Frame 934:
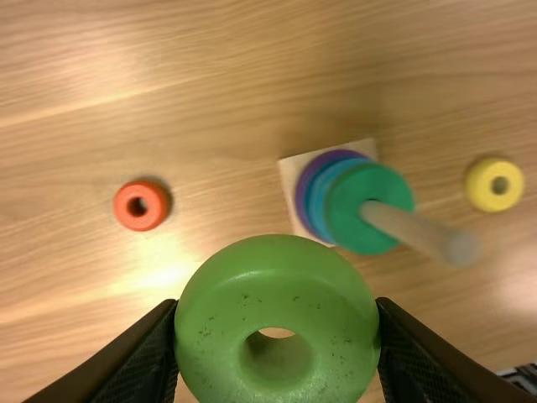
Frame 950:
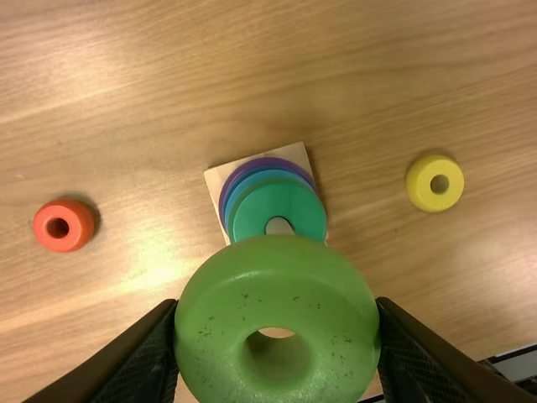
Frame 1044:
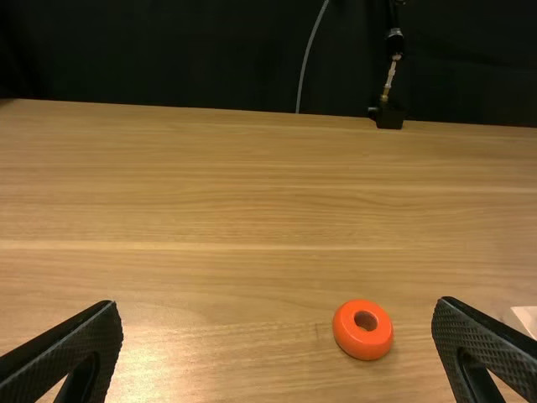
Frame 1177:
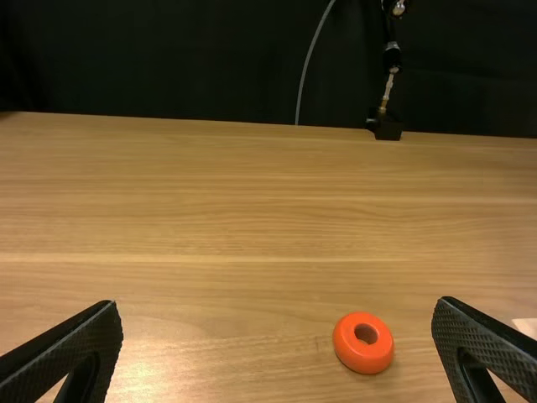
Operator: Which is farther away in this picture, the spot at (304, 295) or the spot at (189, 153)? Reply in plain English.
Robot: The spot at (189, 153) is deeper.
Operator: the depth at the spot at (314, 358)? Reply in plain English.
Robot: I'd estimate 9.3 in.
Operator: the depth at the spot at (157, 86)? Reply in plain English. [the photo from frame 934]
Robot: Roughly 11.0 in from the viewpoint.
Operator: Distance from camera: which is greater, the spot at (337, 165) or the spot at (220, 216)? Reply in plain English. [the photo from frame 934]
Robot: The spot at (220, 216) is the more distant one.
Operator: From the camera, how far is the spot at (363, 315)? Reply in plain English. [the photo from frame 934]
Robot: 2.9 in or so.
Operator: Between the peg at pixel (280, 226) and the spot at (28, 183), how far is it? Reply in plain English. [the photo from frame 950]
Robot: They're about 8.9 in apart.
